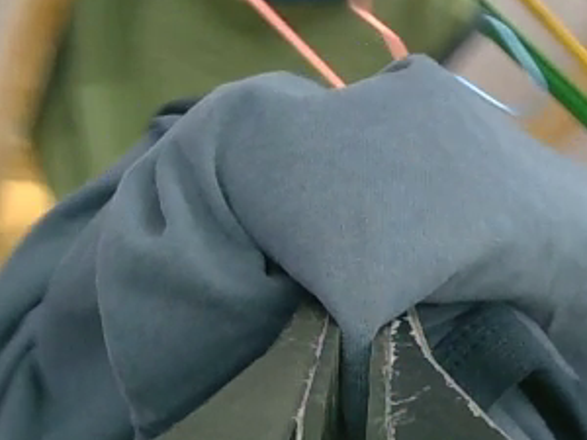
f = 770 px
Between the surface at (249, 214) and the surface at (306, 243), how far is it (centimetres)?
1.2 centimetres.
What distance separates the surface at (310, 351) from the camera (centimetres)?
10.7 centimetres.
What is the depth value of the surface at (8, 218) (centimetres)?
71.1 centimetres.
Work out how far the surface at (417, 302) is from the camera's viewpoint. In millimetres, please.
120 millimetres.
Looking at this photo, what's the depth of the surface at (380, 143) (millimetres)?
135 millimetres.
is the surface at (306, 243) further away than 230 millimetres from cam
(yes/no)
No.
